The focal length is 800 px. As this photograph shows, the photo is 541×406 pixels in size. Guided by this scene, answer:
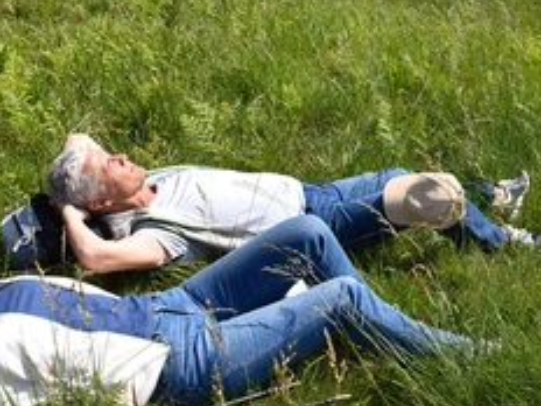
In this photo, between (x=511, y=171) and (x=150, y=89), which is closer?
(x=511, y=171)

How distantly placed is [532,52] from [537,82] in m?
0.54

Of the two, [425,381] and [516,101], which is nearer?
[425,381]

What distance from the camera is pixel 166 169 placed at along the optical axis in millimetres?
4209

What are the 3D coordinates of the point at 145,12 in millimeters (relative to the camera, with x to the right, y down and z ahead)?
(-924, -1448, 6293)

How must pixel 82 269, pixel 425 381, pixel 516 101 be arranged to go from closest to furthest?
pixel 425 381, pixel 82 269, pixel 516 101

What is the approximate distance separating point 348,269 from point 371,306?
1.34ft

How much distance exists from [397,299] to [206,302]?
793 millimetres

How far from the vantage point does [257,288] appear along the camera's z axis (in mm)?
3489

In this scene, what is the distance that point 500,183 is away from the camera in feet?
12.8

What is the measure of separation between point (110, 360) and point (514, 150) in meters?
2.31

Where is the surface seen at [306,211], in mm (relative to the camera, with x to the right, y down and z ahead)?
(181, 37, 3944)

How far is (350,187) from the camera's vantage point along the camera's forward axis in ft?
13.1

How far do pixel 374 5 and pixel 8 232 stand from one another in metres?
3.59

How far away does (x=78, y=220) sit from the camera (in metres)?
3.74

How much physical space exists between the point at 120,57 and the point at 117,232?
1.88 meters

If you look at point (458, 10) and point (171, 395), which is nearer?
point (171, 395)

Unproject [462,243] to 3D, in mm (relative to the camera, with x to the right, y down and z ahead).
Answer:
(862, 189, 3568)

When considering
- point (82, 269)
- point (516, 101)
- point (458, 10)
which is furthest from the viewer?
point (458, 10)

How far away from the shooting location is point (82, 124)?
4781 millimetres

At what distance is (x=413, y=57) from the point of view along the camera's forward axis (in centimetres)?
515

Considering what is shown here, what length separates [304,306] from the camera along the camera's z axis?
3058 mm

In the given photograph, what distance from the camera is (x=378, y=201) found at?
148 inches
